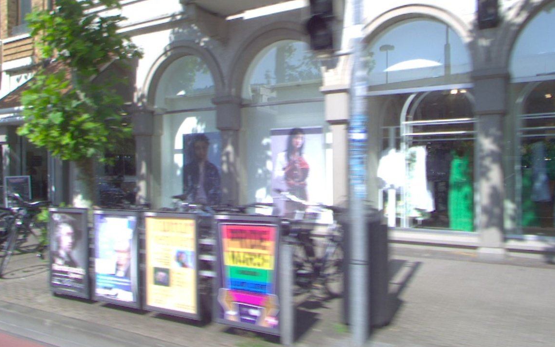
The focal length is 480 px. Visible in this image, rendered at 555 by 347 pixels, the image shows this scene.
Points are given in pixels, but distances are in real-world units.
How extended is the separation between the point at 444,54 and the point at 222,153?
4609mm

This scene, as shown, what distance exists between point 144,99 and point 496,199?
302 inches

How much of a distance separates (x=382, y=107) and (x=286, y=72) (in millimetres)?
2175

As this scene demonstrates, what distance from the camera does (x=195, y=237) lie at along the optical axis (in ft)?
14.0

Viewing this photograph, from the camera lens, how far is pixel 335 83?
8422 mm

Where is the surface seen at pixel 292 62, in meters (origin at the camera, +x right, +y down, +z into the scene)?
(0.30, -2.14, 9.56)

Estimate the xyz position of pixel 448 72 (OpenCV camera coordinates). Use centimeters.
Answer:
(309, -175, 859)

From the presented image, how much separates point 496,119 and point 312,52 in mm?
4420

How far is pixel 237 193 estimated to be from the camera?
32.2 ft

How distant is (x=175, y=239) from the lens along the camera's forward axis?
14.5 feet

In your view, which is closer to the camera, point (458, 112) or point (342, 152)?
point (342, 152)

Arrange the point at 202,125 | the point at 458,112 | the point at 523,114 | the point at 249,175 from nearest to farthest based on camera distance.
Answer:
the point at 523,114
the point at 249,175
the point at 202,125
the point at 458,112

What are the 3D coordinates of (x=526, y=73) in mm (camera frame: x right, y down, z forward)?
(4268, -1650, 8180)

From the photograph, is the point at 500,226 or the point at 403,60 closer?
the point at 500,226

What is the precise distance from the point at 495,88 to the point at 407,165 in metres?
2.33

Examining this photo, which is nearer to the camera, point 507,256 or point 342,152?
point 507,256

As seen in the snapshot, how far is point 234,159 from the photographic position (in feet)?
32.1

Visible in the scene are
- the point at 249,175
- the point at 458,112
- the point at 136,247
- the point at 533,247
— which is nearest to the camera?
the point at 136,247

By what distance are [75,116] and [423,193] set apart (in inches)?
234

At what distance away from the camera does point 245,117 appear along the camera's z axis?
1003 cm

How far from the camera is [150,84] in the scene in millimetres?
10838

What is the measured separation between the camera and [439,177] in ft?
28.1

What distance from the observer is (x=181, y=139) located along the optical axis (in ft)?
38.5
